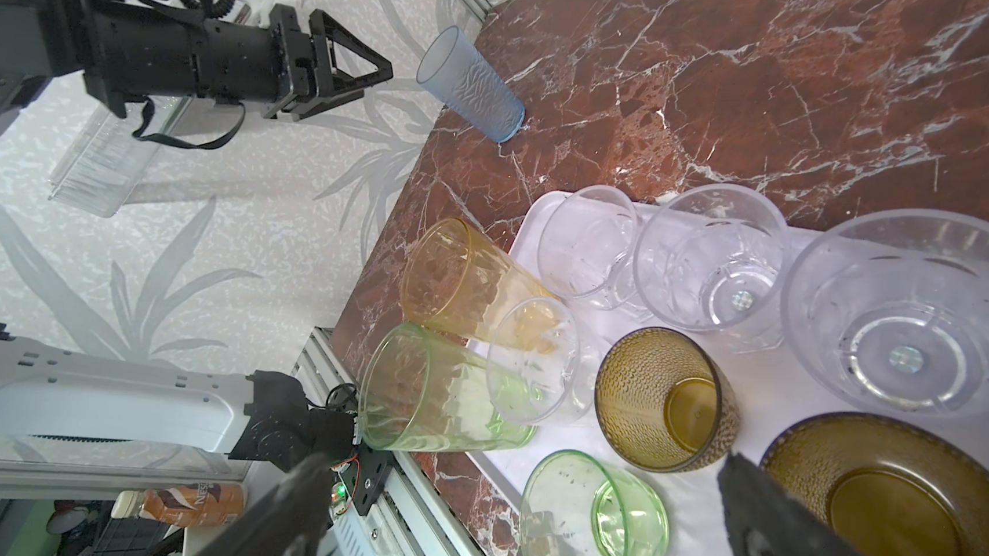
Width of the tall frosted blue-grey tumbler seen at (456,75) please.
Best guess: 72 millimetres.
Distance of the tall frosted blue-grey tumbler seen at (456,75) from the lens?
Depth: 490 millimetres.
